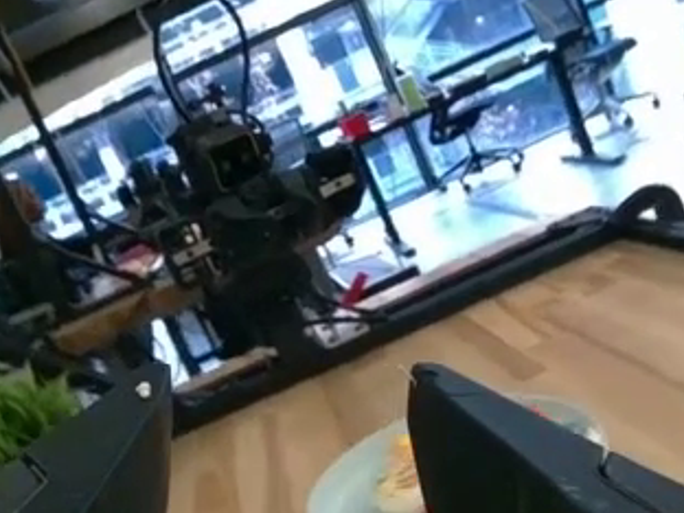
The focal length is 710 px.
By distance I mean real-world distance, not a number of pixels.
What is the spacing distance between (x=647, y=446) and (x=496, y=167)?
3.960 metres

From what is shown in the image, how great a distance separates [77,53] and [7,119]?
1038mm

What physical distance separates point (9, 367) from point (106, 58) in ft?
10.843

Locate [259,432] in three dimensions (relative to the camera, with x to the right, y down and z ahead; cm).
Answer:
(-8.0, 17.0, 67.5)

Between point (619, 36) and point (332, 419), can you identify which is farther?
point (619, 36)

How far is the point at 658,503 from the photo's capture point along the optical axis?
0.224 ft

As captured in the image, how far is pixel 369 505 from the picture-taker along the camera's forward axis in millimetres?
478

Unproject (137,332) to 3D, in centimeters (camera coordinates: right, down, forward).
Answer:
(-46.4, 17.0, 155.7)

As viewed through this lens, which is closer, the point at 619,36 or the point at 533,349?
the point at 533,349

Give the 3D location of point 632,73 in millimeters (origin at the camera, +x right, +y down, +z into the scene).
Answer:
(1573, -1004, 4226)

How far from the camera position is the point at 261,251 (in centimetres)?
58.7

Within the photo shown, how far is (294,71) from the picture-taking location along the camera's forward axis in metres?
4.062

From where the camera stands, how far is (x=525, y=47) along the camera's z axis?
4225mm

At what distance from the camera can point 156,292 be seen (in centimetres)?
157.1

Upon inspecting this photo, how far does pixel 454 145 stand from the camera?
4.209m

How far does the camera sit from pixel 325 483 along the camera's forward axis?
1.601 ft

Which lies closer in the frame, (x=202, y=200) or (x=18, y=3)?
(x=202, y=200)

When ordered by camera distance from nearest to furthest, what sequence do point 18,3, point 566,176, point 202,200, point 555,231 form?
point 202,200
point 555,231
point 18,3
point 566,176

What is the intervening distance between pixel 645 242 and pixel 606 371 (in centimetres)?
26.1

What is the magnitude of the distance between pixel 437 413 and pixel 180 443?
0.670 metres

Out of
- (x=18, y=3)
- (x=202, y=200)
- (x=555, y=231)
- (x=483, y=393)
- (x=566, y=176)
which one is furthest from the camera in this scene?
(x=566, y=176)

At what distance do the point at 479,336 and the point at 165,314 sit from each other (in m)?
1.038

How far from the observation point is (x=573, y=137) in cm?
426.2
